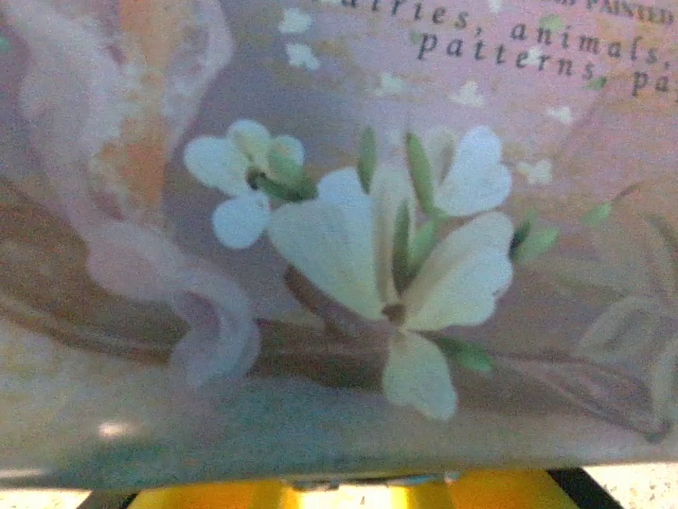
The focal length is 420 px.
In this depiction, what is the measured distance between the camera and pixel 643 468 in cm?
14.3

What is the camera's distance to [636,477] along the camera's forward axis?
0.142 m
